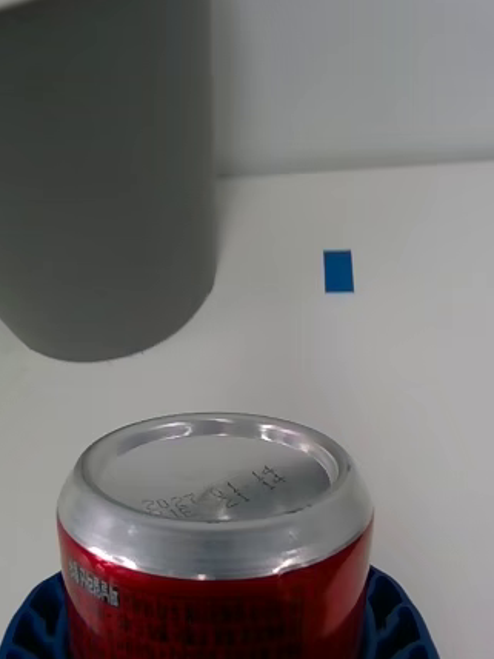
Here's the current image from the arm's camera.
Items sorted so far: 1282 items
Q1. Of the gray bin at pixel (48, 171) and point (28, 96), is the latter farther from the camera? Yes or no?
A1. No

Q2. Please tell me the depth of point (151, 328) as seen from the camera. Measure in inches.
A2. 14.3 inches

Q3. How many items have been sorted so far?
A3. 1282 items

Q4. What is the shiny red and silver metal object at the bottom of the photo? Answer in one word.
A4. Can

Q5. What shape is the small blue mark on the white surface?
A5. The small blue mark is a rectangle.

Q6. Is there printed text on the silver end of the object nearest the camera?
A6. Yes, there is dark printed text on it.

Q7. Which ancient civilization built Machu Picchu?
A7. The Inca

